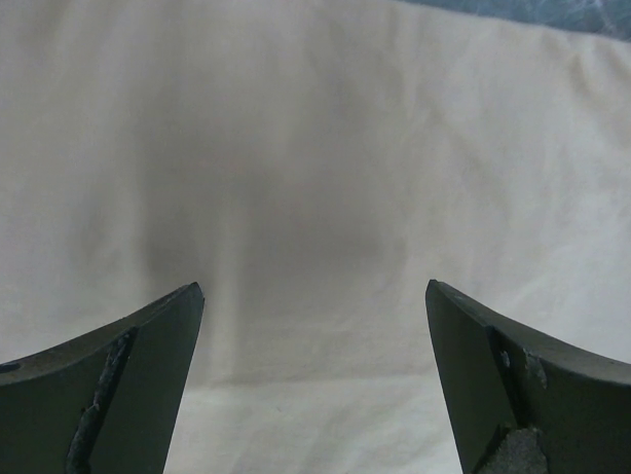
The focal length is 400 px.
Operator: Judging from the image, how far is the spot at pixel (563, 359) from the spot at pixel (298, 235)?
A) 10.2 centimetres B) 5.6 centimetres C) 34.6 centimetres D) 18.8 centimetres
Robot: A) 10.2 centimetres
Operator: what depth is the spot at pixel (334, 286) at
A) 16.6 centimetres B) 9.2 centimetres
Robot: A) 16.6 centimetres
Operator: What distance is the spot at pixel (563, 359) from the camera at?
A) 46.4 centimetres B) 13.9 centimetres C) 25.4 centimetres D) 7.6 centimetres
Robot: D) 7.6 centimetres
Operator: Could you figure out which of the spot at pixel (298, 235) and the spot at pixel (83, 452) is farther away?
A) the spot at pixel (298, 235) B) the spot at pixel (83, 452)
Robot: A) the spot at pixel (298, 235)
